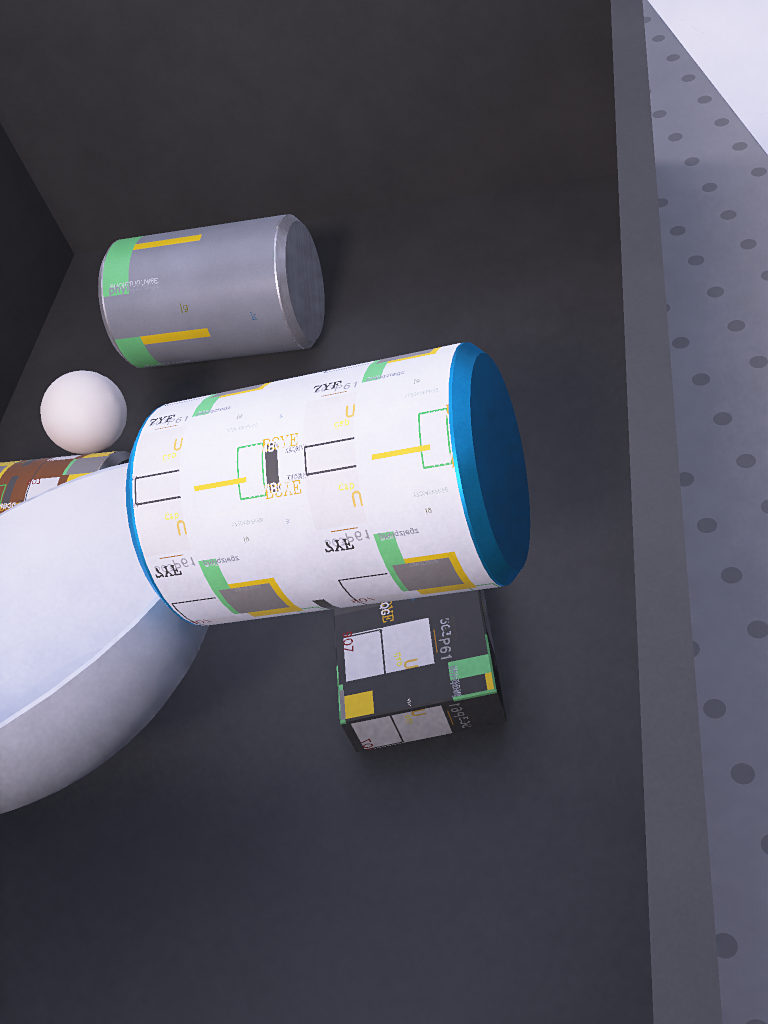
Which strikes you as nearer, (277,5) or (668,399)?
(668,399)

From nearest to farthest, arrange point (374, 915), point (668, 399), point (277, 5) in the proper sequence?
point (668, 399), point (374, 915), point (277, 5)

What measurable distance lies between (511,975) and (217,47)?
1.687 ft

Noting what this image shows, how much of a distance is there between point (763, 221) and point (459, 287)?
0.172 m

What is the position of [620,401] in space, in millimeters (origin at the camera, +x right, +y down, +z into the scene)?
(118, -55, 558)

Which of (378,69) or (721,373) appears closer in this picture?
(721,373)

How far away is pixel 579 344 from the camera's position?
59.1cm

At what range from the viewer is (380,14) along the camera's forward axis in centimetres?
61.6

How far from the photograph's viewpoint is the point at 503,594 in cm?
50.1

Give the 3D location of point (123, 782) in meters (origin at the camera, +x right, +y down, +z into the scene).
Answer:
(-0.113, 0.118, 0.488)

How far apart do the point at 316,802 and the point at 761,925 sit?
175 millimetres

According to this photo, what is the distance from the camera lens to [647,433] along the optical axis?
0.252 m

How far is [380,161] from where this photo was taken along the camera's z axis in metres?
0.688

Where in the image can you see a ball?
(83, 412)

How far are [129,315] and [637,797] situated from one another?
1.216ft

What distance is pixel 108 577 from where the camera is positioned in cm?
49.0

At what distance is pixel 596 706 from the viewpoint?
17.90 inches

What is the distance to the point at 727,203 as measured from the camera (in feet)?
2.096
